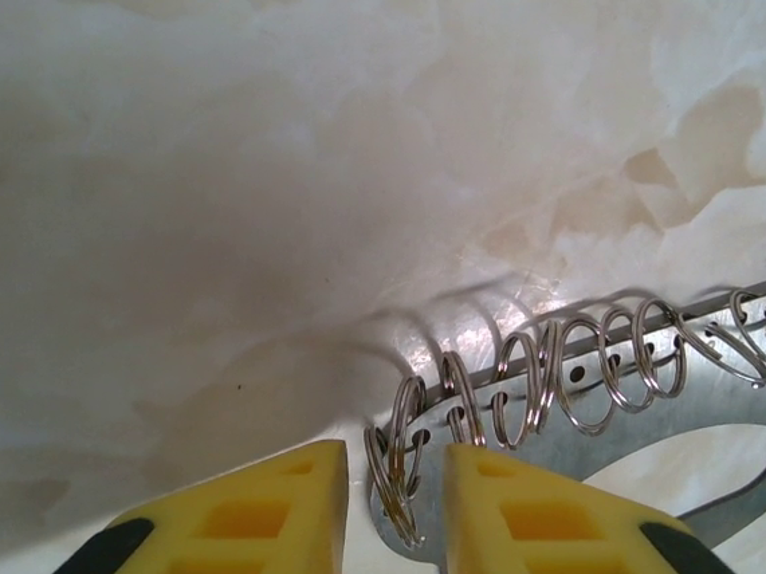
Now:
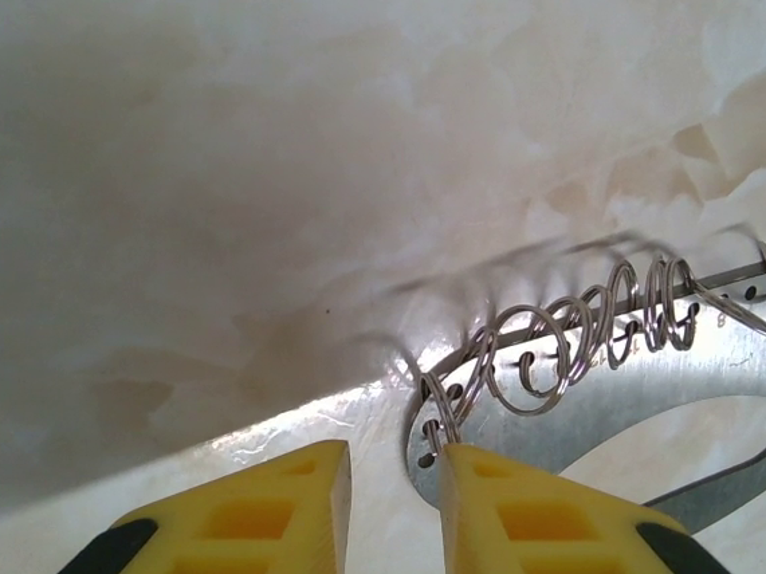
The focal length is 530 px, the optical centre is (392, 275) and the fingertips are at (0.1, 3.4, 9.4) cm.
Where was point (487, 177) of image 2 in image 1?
[410, 227]
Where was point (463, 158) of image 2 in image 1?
[380, 210]
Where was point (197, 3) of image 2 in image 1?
[45, 67]
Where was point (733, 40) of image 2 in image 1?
[686, 54]
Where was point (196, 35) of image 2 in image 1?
[48, 103]
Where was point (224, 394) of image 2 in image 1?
[129, 484]
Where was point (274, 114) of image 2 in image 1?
[151, 183]
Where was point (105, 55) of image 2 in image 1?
out of view
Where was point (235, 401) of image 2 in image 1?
[143, 489]
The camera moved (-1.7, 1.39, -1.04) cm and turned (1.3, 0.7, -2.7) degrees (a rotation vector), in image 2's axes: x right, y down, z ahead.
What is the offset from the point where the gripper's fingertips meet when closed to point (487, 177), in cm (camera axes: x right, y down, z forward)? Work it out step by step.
In image 1: (410, 227)
Lens distortion: small
Corrected for the turn = (410, 227) rotated by (-1.3, -0.7, 2.7) degrees = (405, 240)
Parallax in x = 405 - 487 = -82 px
Pixels from centre = 405 - 392 = 13 px
Depth = (focal length × move right - pixels from centre × move ahead) / parallax = (530 × (-1.7) - 13 × (-1.04)) / (-82) = (-901 - (-13.52)) / (-82) = -887.48 / (-82) = 10.8 cm
Right of the camera = (x - centre x) × depth / focal length = (487 - 392) × 10.8 / 530 = 1.9 cm
Down from the camera = (y - centre y) × depth / focal length = (177 - 275) × 10.8 / 530 = -2.0 cm
From the fingertips = (right, down, depth) - fingertips = (1.9, -2.0, 10.8) - (0.1, 3.4, 9.4) = (1.8, -5.4, 1.4) cm
Would closing now pinch that exact spot? no
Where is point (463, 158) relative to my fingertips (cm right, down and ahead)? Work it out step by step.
In image 1: (380, 210)
Lens distortion: small
Corrected for the turn = (380, 210) rotated by (-1.3, -0.7, 2.7) degrees = (376, 222)
Parallax in x = 376 - 463 = -87 px
Pixels from centre = 376 - 392 = -16 px
Depth = (focal length × move right - pixels from centre × move ahead) / parallax = (530 × (-1.7) - (-16) × (-1.04)) / (-87) = (-901 - 16.64) / (-87) = -917.64 / (-87) = 10.5 cm
Right of the camera = (x - centre x) × depth / focal length = (463 - 392) × 10.5 / 530 = 1.4 cm
Down from the camera = (y - centre y) × depth / focal length = (158 - 275) × 10.5 / 530 = -2.3 cm
From the fingertips = (right, down, depth) - fingertips = (1.4, -2.3, 10.5) - (0.1, 3.4, 9.4) = (1.3, -5.7, 1.1) cm
Would closing now pinch that exact spot? no
